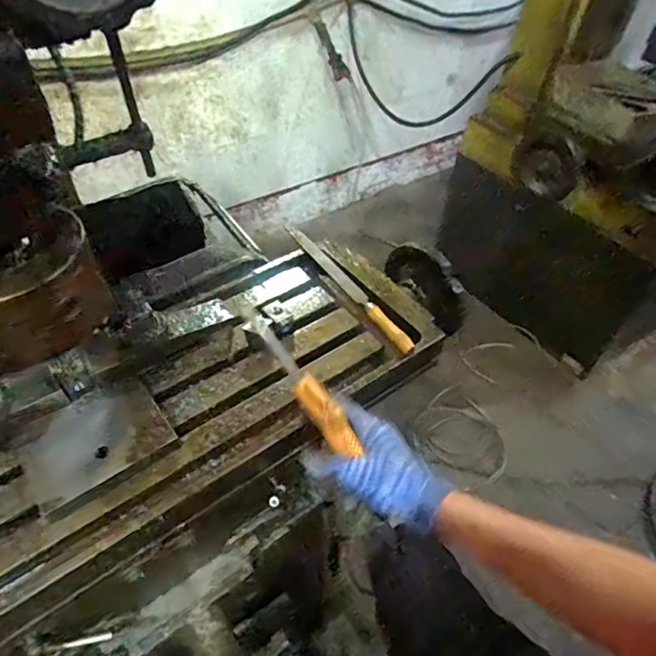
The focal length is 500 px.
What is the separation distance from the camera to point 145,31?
4.516 feet

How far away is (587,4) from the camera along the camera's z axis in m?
1.27

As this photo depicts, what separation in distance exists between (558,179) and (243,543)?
1.06 m

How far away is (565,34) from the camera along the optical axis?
53.25 inches

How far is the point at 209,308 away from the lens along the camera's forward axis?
23.20 inches

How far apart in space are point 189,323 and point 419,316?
0.28 meters

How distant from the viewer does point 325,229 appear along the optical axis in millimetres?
2295

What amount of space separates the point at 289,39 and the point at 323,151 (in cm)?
47.7

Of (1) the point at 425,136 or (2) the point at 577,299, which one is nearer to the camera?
(2) the point at 577,299

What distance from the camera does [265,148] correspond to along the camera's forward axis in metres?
1.89

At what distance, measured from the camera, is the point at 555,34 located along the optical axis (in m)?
1.39

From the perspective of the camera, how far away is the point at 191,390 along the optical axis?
0.55m

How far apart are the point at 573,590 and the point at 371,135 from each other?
1.93m

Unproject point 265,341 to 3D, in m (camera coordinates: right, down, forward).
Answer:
(-0.073, 0.016, 0.588)

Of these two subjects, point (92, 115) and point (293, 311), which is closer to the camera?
point (293, 311)

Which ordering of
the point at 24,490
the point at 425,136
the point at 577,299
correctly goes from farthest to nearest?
the point at 425,136
the point at 577,299
the point at 24,490

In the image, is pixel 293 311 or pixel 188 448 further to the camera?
pixel 293 311

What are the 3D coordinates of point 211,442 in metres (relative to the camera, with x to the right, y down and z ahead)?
(-0.119, 0.117, 0.516)

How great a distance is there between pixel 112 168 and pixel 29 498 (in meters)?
1.39

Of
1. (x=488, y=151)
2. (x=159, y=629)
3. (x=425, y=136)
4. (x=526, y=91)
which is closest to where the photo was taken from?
(x=159, y=629)

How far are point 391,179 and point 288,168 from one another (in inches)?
22.36

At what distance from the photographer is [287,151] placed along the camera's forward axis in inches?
76.70

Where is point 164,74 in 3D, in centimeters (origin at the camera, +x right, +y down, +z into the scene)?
(-48.2, -74.9, 149.0)
